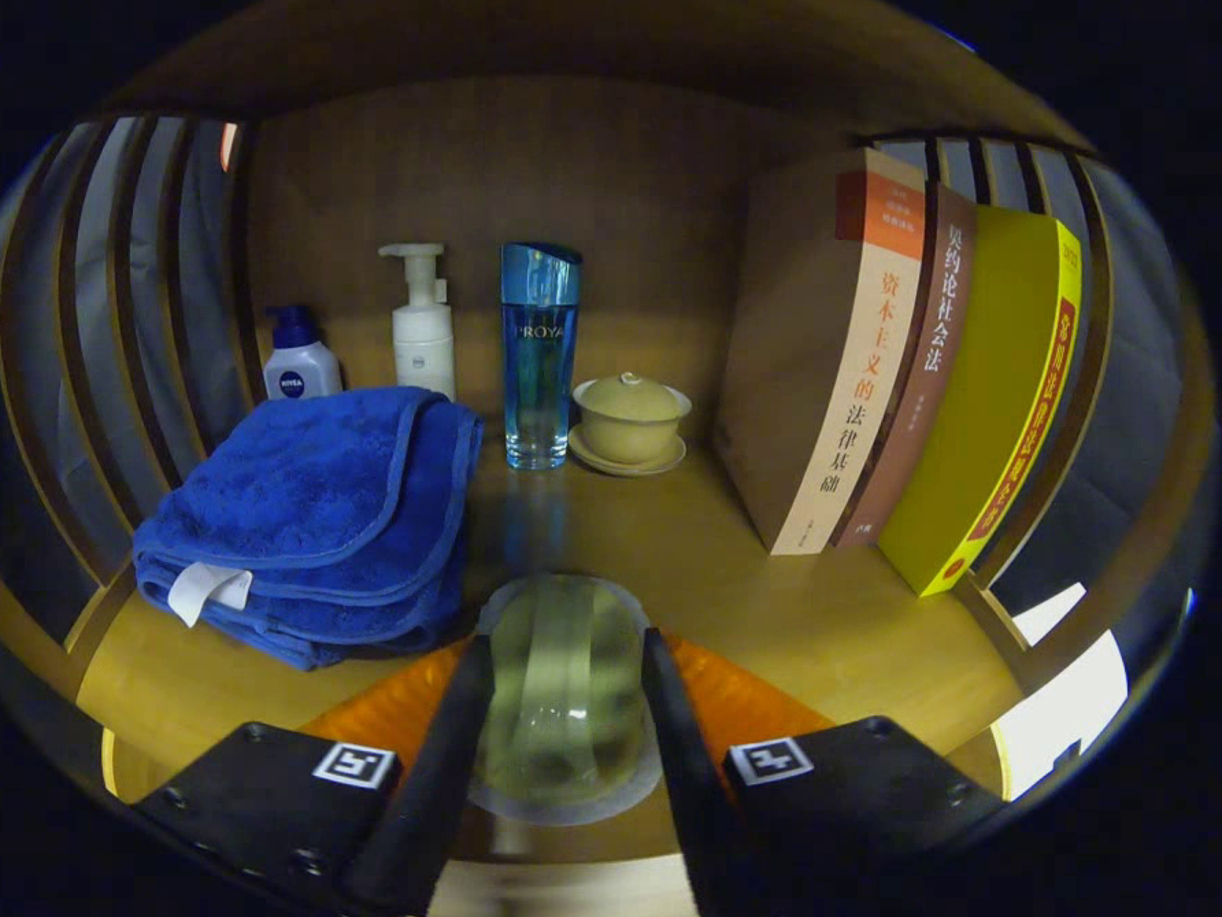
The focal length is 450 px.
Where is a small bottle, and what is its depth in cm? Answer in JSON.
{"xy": [541, 267], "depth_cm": 27.3}
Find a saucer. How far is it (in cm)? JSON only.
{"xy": [669, 459], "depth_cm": 34.4}
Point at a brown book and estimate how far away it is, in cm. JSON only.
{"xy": [925, 368], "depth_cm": 19.1}
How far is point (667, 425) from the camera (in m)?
0.317
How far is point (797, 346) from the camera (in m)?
0.239
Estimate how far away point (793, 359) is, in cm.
24.5
